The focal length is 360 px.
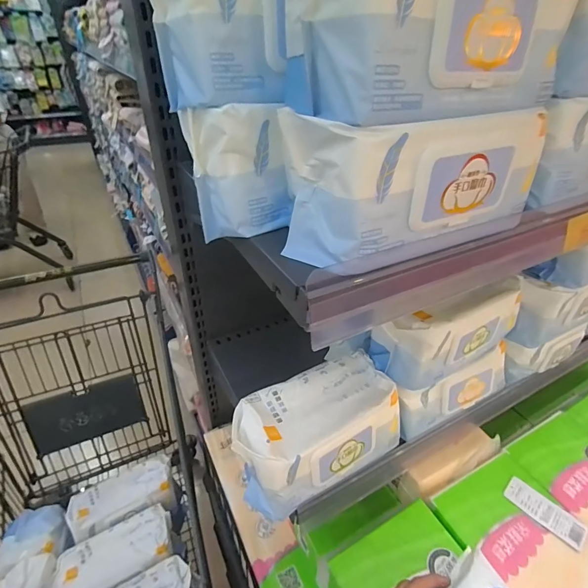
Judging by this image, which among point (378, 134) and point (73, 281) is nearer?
point (378, 134)

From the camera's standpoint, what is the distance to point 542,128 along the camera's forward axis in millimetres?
279

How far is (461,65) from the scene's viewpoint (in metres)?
0.219

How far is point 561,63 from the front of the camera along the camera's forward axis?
273mm

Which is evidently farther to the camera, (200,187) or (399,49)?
(200,187)

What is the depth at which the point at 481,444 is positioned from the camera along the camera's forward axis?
0.552 m

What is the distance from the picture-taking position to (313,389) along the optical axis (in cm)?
46.3

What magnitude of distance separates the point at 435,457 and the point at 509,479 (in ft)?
0.340

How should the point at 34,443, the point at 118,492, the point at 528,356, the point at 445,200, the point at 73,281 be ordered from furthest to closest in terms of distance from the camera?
the point at 73,281 → the point at 34,443 → the point at 118,492 → the point at 528,356 → the point at 445,200

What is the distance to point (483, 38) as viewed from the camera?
0.219 meters

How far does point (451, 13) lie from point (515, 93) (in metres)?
0.092

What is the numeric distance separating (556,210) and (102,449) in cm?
116.0

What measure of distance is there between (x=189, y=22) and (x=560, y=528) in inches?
26.76

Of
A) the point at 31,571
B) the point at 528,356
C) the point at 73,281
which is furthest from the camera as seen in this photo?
the point at 73,281

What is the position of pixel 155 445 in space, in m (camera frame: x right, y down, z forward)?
(-0.411, 0.453, 1.070)

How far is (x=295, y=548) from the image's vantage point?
60.6 centimetres

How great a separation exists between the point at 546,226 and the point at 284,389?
0.339 meters

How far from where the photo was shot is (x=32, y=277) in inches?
35.28

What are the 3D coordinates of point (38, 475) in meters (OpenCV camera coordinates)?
(-0.667, 0.473, 0.938)

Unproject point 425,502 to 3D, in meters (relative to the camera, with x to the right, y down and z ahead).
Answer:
(0.181, 0.288, 0.496)

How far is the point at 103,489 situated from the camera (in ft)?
2.615

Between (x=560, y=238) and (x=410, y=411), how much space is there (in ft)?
0.885

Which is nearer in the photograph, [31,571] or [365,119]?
[365,119]
